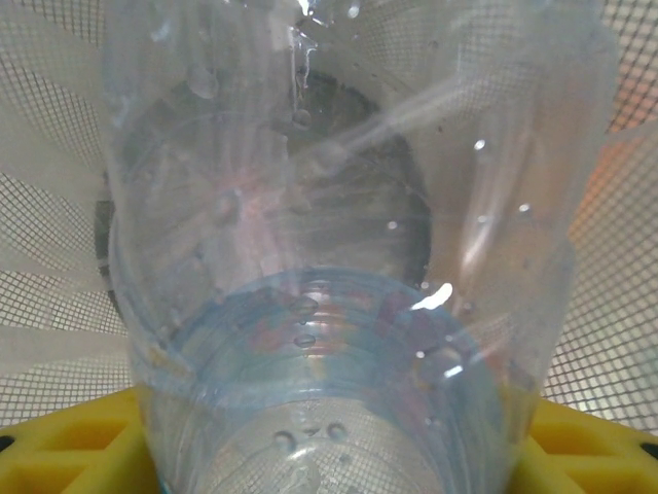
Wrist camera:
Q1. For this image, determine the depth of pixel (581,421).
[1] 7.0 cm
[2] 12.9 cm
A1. 1

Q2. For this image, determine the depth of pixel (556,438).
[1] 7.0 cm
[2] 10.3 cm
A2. 1

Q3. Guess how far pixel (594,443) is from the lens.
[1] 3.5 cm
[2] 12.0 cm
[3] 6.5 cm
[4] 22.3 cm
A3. 3

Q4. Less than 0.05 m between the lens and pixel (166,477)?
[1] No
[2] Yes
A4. 1

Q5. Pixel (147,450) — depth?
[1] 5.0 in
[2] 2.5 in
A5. 2

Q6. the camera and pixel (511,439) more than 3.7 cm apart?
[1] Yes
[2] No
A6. 1

